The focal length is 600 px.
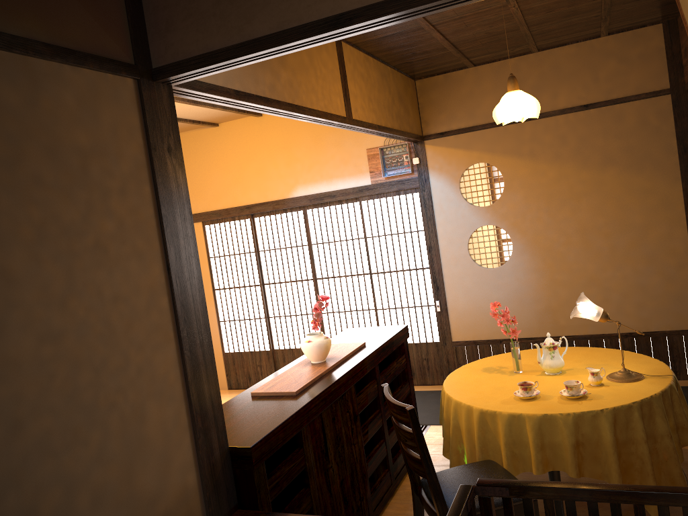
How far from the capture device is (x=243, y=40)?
82.8 inches

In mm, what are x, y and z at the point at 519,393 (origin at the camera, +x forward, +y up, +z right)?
(3334, -854, 980)

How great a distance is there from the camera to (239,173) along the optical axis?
668 centimetres

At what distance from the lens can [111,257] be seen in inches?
78.2

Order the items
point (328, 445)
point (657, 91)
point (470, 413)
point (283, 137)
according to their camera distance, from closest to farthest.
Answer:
point (328, 445) → point (470, 413) → point (657, 91) → point (283, 137)

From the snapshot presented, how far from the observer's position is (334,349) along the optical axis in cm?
382

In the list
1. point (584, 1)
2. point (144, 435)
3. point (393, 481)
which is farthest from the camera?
point (584, 1)

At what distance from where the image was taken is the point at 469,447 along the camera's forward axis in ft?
10.9

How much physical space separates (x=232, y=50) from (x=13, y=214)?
3.01 feet

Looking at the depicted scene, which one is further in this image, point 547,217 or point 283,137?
point 283,137

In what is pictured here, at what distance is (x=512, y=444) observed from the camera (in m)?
3.09

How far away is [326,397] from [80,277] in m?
1.55

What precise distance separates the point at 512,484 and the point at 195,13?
1.93m

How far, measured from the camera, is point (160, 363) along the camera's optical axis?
2136 millimetres

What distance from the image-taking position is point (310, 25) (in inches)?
78.4

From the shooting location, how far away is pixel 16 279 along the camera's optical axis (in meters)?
1.66

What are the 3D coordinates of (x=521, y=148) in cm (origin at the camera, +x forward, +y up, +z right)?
(549, 85, 164)

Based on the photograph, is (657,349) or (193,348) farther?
(657,349)

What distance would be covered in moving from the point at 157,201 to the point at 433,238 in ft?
13.1

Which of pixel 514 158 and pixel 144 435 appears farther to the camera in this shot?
pixel 514 158

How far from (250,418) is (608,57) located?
14.2 ft

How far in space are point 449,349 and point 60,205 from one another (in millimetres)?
4684

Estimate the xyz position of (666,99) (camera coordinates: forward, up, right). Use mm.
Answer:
(5000, 1184, 2710)
